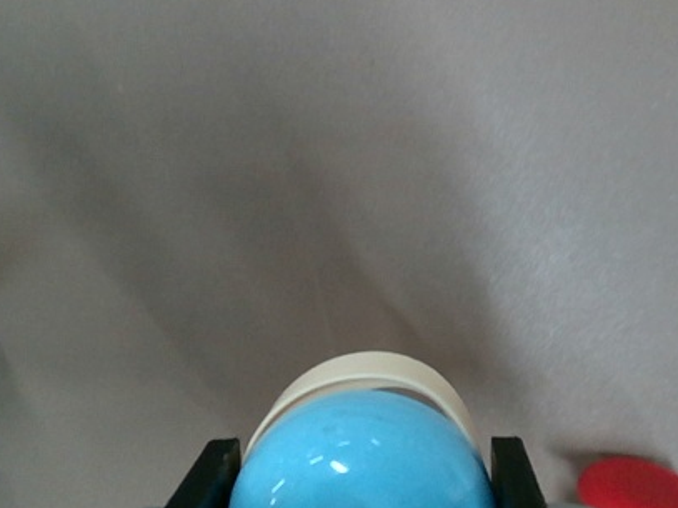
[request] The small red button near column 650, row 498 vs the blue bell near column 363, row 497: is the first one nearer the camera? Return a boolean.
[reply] False
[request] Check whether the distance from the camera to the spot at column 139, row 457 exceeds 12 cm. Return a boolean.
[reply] True
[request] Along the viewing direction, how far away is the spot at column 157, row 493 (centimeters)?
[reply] 20.0 cm
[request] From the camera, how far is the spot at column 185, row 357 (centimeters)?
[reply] 19.4 cm
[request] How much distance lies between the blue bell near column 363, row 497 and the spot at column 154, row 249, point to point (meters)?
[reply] 0.102 m
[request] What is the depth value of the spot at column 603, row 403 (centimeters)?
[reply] 18.4 cm
